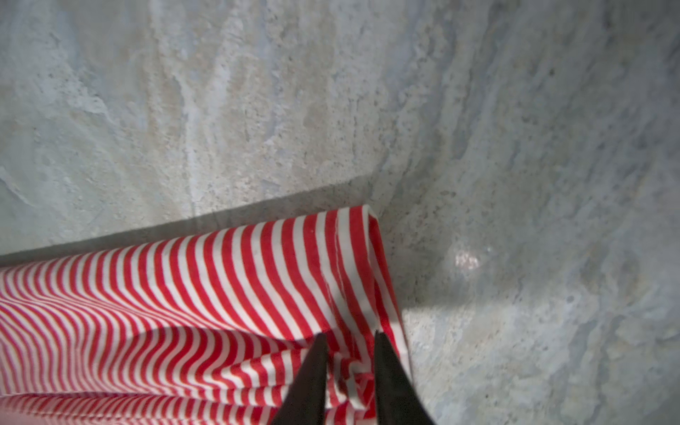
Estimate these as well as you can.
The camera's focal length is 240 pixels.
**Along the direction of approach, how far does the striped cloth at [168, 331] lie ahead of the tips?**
0.6 inches.

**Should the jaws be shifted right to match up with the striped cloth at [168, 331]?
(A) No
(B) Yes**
A

